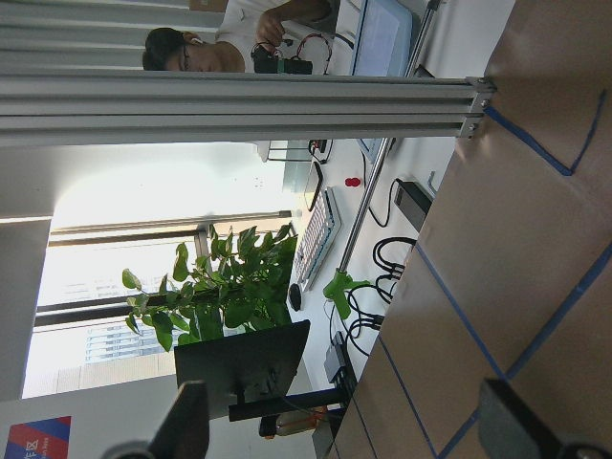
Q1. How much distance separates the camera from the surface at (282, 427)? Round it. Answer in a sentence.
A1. It's roughly 138 centimeters from the lens.

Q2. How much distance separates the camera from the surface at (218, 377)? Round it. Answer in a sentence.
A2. It's roughly 109 centimeters from the lens.

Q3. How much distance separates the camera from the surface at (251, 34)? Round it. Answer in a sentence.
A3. It's roughly 135 centimeters from the lens.

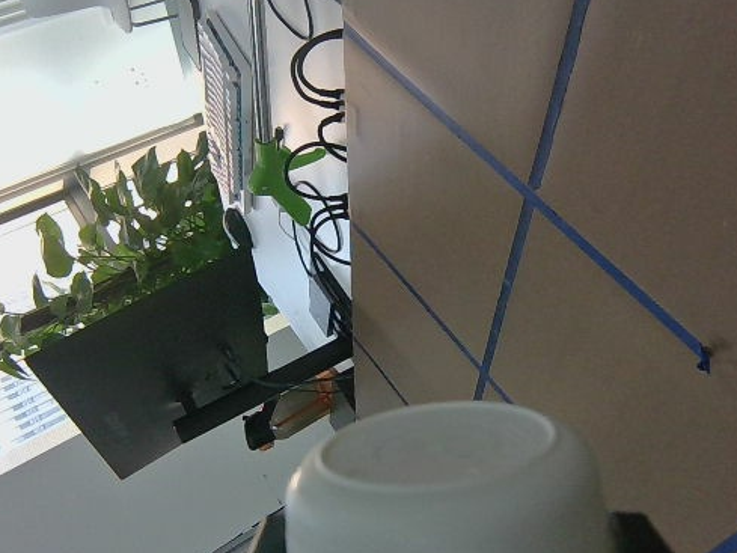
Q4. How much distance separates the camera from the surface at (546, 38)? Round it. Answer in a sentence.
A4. It's roughly 40 centimeters from the lens.

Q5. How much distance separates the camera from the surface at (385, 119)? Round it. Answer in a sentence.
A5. It's roughly 61 centimeters from the lens.

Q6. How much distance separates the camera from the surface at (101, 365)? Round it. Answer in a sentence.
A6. It's roughly 96 centimeters from the lens.

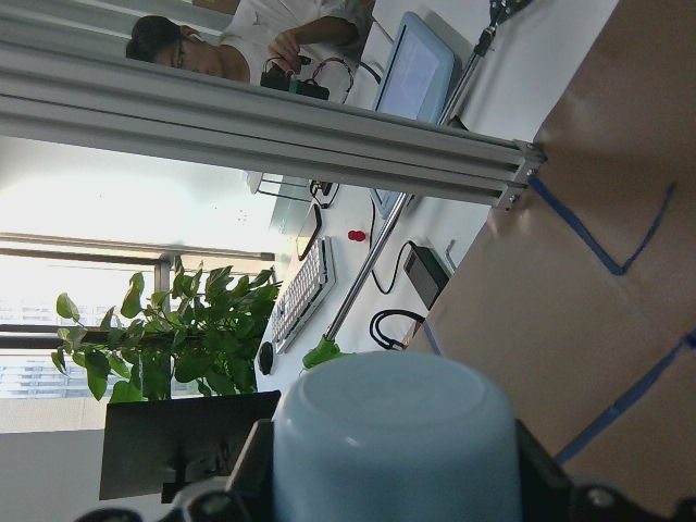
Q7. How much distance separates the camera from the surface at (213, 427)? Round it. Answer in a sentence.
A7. It's roughly 101 centimeters from the lens.

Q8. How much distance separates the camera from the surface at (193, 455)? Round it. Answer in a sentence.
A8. It's roughly 107 centimeters from the lens.

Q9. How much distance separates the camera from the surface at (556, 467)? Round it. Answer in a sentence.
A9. It's roughly 12 centimeters from the lens.

